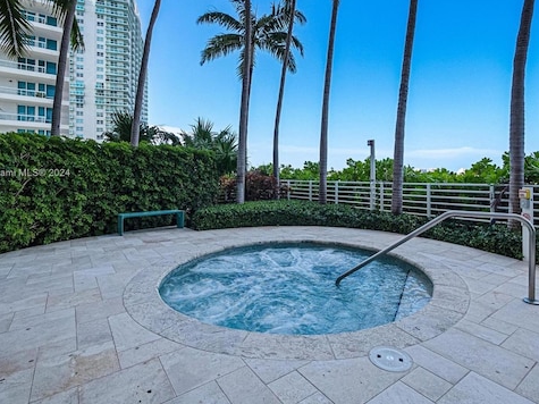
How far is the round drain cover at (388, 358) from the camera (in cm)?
220.9
